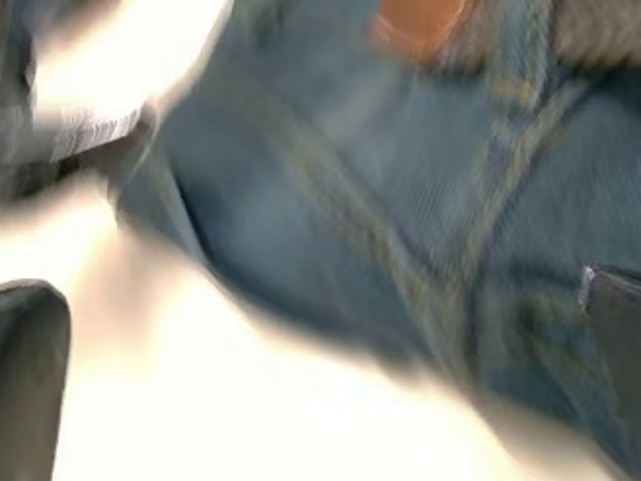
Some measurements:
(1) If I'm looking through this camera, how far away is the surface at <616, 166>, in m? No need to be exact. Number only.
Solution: 0.14
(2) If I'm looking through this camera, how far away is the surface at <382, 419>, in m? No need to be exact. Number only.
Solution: 0.19
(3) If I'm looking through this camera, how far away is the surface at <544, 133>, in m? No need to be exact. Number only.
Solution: 0.15
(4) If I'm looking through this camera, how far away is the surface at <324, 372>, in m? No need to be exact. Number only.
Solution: 0.21
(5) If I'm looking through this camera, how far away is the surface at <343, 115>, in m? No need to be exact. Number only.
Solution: 0.24
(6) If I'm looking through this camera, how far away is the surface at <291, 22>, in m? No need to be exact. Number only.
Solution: 0.29
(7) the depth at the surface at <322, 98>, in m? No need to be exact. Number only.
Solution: 0.25
